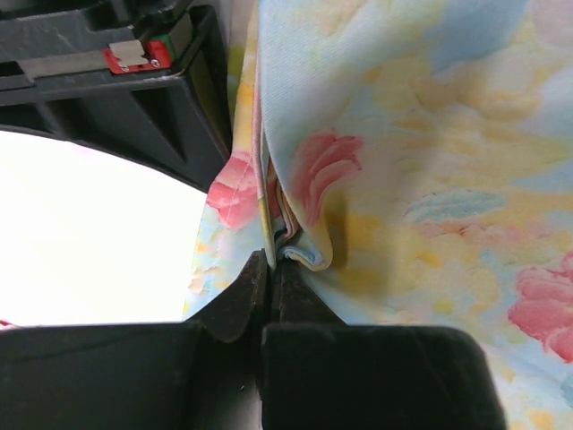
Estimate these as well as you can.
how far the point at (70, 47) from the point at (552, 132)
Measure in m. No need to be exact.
0.16 meters.
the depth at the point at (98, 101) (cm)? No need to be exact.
13 centimeters.
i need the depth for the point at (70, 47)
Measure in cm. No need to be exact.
10 centimeters.
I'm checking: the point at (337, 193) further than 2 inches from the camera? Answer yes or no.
Yes.
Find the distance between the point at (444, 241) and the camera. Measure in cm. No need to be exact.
14 centimeters.
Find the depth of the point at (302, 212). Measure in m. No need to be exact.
0.13 meters.
